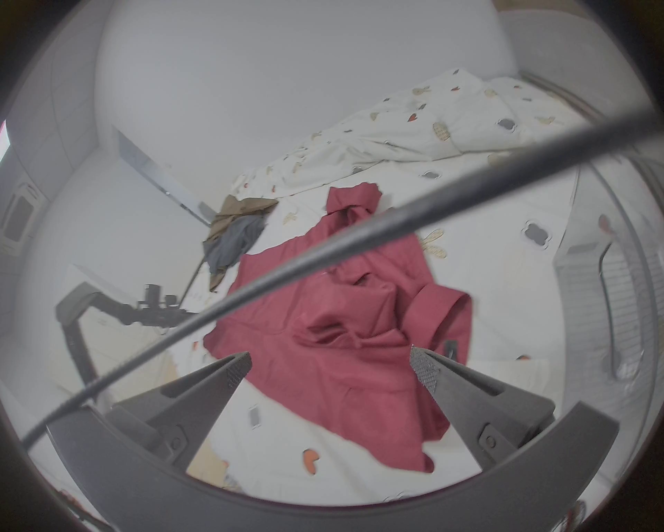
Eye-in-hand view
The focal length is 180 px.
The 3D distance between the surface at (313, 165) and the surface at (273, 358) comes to 24.5in.
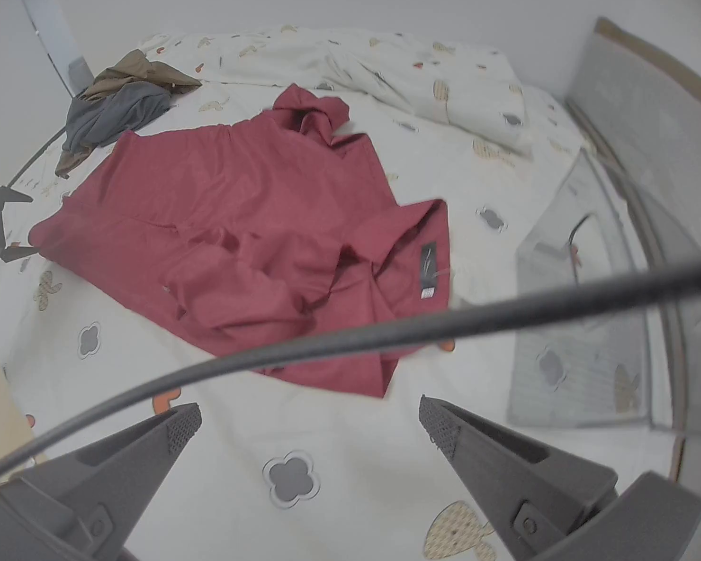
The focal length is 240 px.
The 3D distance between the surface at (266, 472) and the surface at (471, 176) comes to 17.8in.
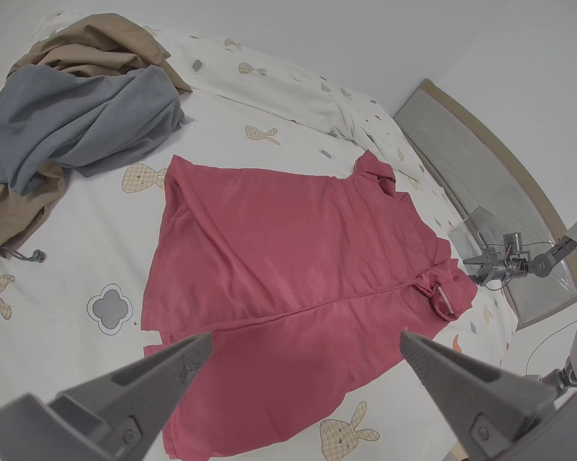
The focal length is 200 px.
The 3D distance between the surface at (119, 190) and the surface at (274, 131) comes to 13.9in.
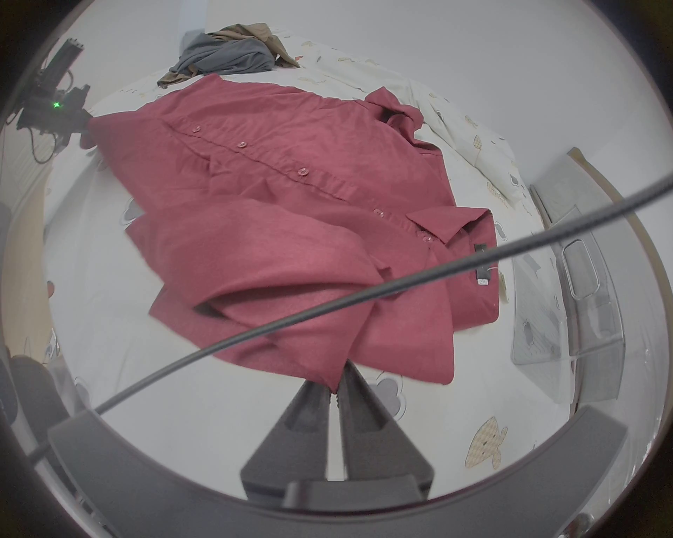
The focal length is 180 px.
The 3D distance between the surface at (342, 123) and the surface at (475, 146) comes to 15.3in.
